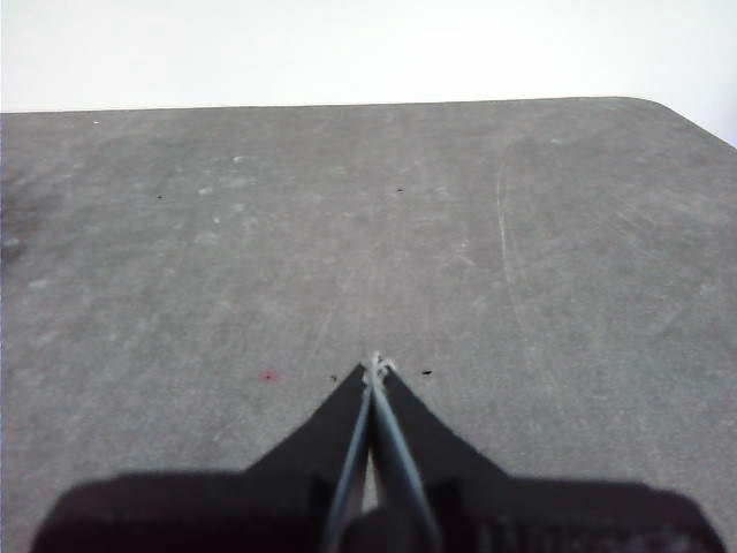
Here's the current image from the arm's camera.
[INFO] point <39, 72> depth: 67 cm
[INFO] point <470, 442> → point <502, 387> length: 4 cm
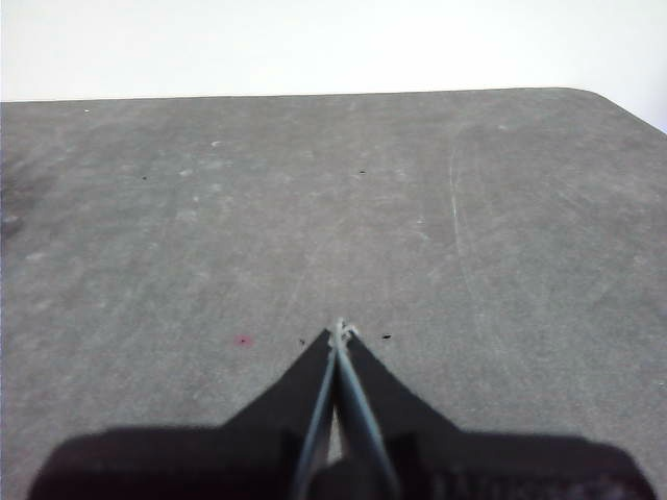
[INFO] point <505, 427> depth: 24 cm
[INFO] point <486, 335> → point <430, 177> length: 23 cm
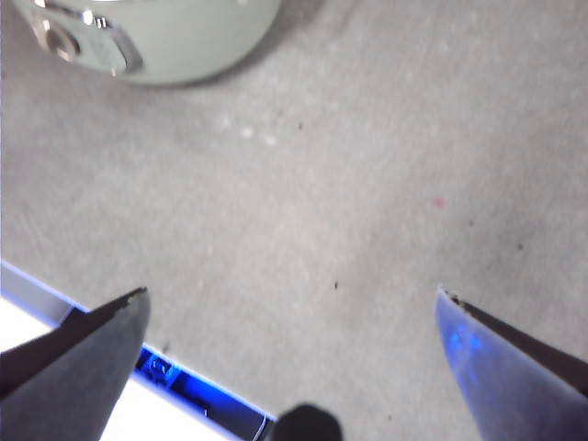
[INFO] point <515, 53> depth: 46 cm
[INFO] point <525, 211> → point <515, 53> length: 18 cm
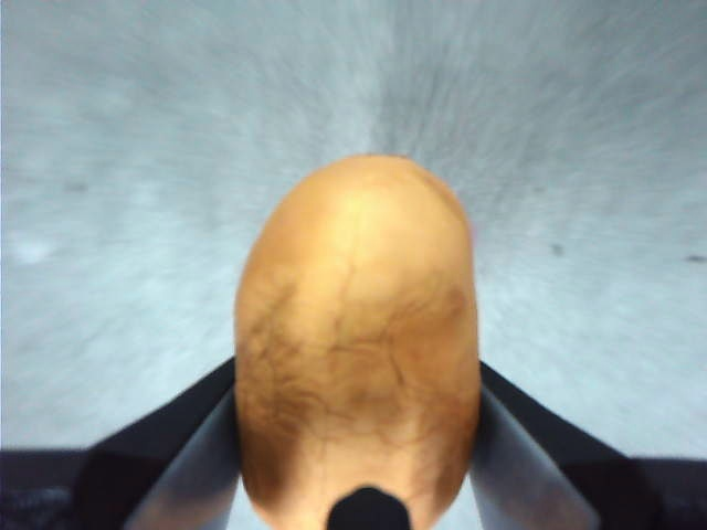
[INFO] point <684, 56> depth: 18 cm
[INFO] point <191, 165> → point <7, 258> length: 10 cm
